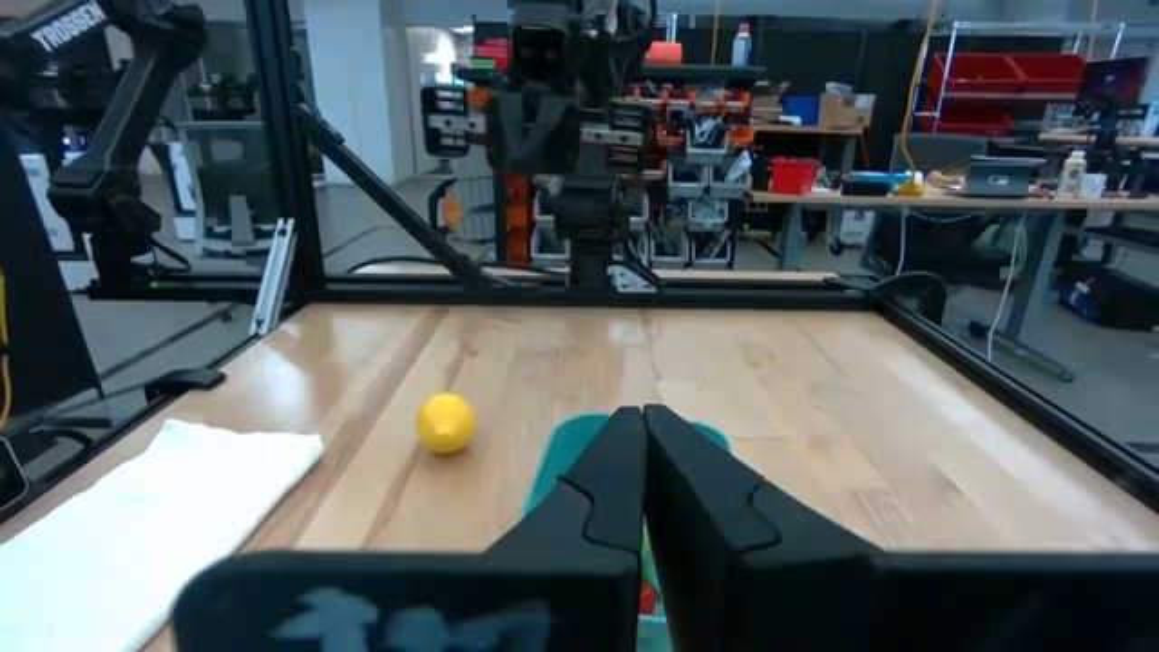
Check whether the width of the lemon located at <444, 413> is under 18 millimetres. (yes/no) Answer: no
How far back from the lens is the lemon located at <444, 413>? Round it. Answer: About 41 centimetres from the camera.
